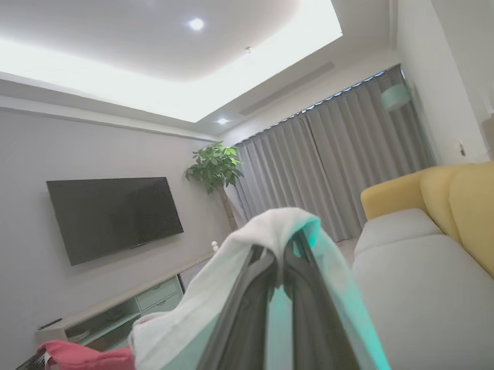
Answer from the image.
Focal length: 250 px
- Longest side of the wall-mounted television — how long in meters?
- End to end, the wall-mounted television spans about 1.15 meters.
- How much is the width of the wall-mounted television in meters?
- The real width of the wall-mounted television is roughly 0.69 meters.
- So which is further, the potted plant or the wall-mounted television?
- When the potted plant and the wall-mounted television are compared by camera distance, the farther is the potted plant.
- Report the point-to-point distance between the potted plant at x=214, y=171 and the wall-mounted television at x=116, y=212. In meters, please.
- The straight-line distance between the potted plant at x=214, y=171 and the wall-mounted television at x=116, y=212 is 1.42 meters.
